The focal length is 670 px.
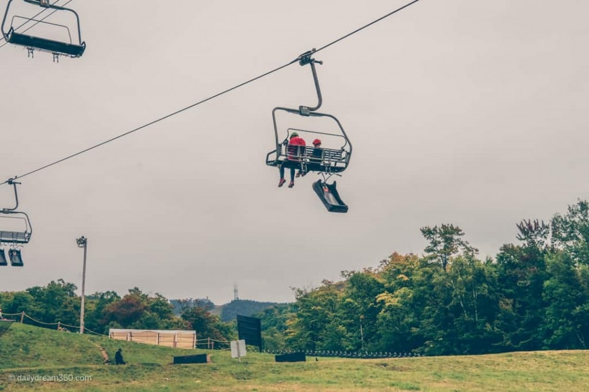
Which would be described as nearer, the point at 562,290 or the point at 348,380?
the point at 348,380

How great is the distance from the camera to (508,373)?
148 feet

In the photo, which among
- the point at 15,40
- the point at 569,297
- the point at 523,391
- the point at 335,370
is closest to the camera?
the point at 15,40

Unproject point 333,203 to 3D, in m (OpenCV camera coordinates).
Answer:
(1.14, 0.22, 19.38)

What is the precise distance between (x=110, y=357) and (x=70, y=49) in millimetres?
42720

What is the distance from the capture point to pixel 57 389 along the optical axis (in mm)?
40469

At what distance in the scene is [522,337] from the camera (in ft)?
257

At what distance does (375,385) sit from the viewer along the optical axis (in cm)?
4072

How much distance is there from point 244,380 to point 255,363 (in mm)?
5523

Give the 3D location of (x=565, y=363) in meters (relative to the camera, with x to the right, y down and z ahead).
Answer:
(19.56, 12.10, 48.31)

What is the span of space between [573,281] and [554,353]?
78.6 feet

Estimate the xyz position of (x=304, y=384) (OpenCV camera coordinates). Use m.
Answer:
(0.62, 11.62, 41.31)

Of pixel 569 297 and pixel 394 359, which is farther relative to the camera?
pixel 569 297

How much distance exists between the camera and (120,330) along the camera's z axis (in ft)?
247

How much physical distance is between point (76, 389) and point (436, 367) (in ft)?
80.2

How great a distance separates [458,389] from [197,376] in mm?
17245

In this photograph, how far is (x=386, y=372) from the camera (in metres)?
45.9

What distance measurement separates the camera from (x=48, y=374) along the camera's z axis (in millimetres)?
44312

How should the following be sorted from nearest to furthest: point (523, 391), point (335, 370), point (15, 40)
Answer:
point (15, 40) < point (523, 391) < point (335, 370)

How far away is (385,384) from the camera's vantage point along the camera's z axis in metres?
40.9

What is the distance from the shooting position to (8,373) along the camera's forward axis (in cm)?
4394

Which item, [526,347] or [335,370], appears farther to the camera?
[526,347]

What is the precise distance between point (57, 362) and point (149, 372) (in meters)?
11.4
